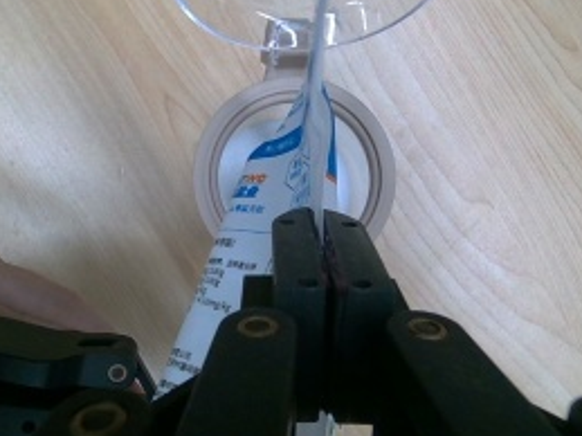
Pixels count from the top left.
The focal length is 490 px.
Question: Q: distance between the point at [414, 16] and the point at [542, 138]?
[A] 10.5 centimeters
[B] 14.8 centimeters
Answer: A

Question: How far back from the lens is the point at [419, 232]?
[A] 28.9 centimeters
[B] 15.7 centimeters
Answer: A

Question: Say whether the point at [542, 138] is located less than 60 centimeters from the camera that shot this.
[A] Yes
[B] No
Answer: A

